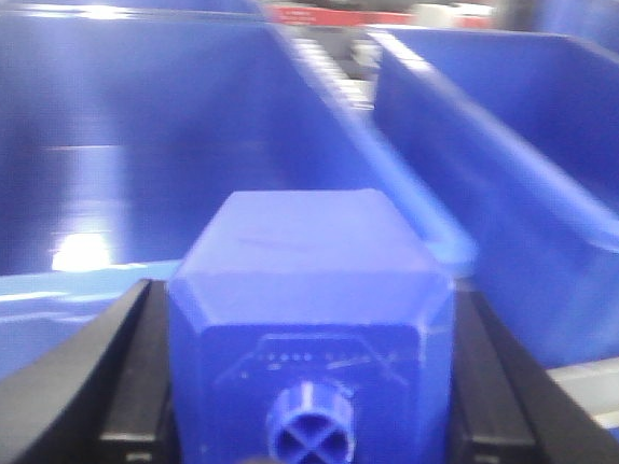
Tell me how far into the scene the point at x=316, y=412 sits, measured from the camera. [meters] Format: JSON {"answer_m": 0.073}
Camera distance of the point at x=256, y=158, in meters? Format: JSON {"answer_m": 0.720}
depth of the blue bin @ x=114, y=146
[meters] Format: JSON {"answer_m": 0.699}
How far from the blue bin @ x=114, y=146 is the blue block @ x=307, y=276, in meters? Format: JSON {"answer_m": 0.678}
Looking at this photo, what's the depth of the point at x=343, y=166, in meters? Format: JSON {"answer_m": 0.474}
